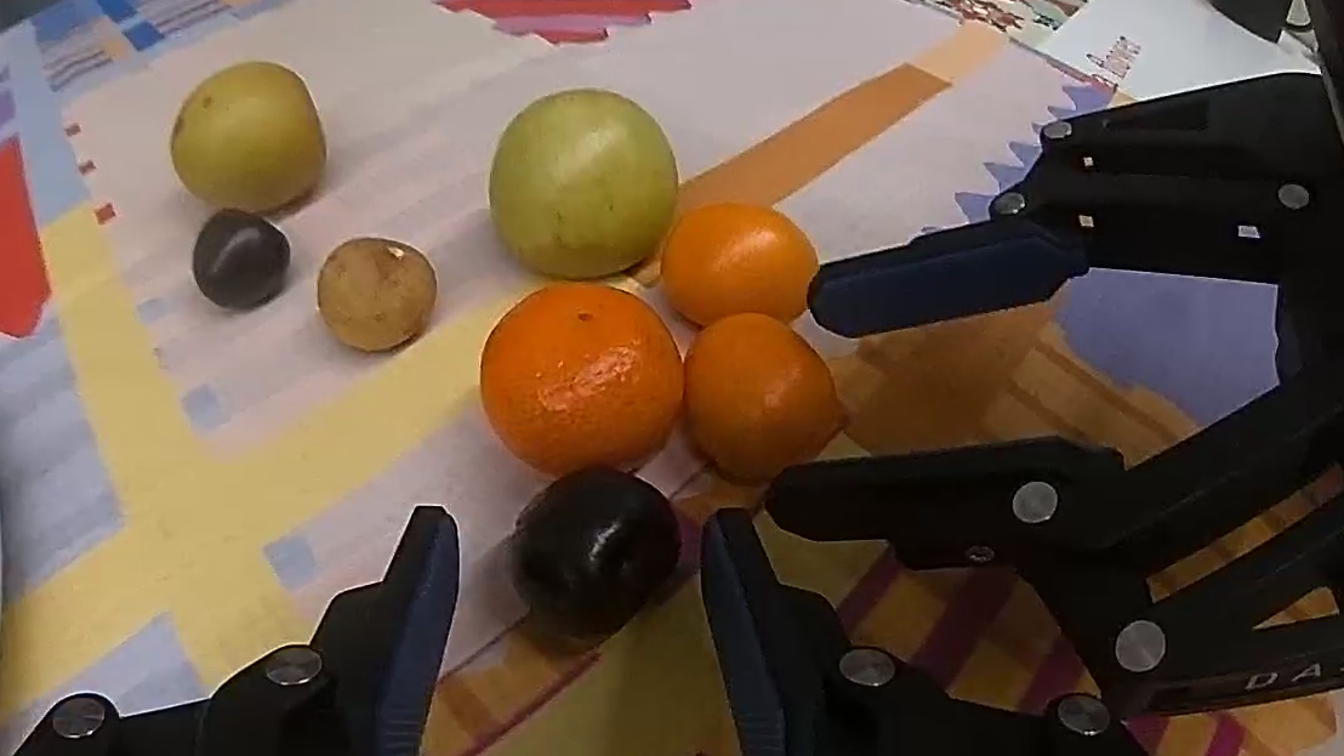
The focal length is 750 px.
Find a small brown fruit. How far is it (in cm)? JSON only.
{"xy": [375, 283], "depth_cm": 16.5}
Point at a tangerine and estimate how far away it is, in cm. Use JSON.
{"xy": [584, 364], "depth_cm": 13.4}
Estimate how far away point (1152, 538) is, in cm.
7.4
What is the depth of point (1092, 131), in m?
0.13
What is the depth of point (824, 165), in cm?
23.3
